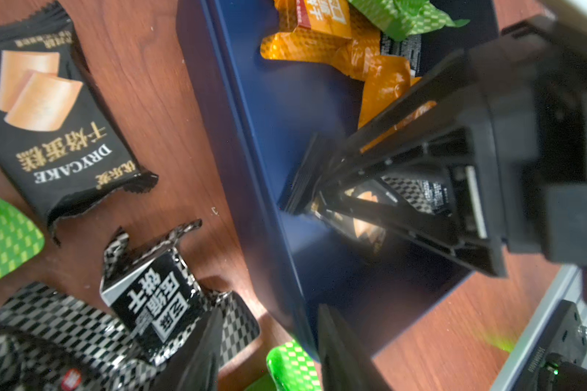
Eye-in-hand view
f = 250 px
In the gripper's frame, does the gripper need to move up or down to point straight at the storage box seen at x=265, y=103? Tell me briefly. The gripper should go up.
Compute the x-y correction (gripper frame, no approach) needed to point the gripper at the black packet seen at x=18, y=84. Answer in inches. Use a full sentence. Move the gripper 3.9 inches to the left and 2.9 inches up.
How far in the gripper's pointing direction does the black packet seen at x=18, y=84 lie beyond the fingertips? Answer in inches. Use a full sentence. For the fingertips to be even with the black packet seen at x=18, y=84, the arm must advance 1.6 inches.
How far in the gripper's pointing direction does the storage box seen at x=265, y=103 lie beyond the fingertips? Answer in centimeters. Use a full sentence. Along the gripper's pointing direction, the storage box seen at x=265, y=103 lies ahead of the fingertips by 9.3 centimeters.
